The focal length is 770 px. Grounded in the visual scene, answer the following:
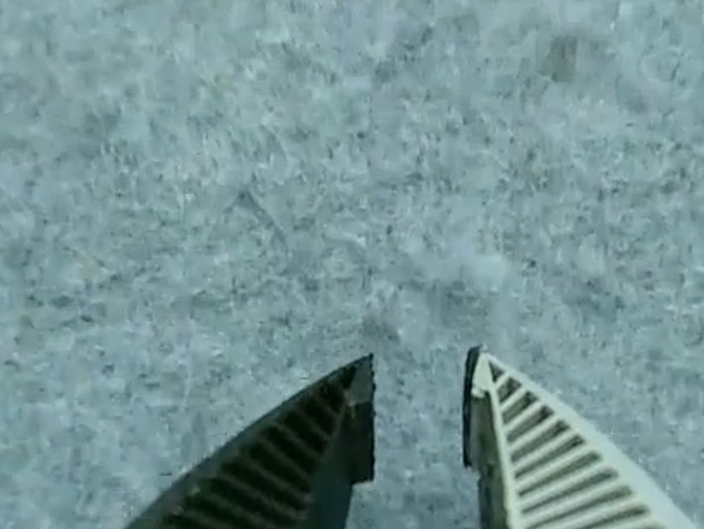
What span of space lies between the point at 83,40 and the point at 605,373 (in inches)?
4.52

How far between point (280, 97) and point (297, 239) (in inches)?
1.08

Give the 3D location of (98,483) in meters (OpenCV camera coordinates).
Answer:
(-0.044, 0.038, 0.139)

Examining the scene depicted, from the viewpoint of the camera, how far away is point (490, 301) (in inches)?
5.38

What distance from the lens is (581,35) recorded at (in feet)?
0.47

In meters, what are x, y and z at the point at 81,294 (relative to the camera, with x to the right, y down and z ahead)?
(-0.048, 0.005, 0.145)

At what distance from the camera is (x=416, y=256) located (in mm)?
139

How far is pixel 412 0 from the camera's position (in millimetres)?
147

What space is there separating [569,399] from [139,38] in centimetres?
10.4

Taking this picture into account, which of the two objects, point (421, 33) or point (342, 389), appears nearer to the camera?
point (342, 389)

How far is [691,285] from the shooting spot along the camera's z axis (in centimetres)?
13.4

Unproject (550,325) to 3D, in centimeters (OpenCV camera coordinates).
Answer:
(3.5, 1.1, 13.5)

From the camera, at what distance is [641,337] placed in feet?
0.44

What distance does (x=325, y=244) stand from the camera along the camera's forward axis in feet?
0.46

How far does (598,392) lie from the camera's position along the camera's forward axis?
13.3cm

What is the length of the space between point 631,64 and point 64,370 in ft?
0.38

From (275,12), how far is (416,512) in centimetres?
9.5

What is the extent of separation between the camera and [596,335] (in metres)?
0.13

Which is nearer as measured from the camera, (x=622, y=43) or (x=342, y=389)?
(x=342, y=389)

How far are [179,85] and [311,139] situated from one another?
2.7 centimetres
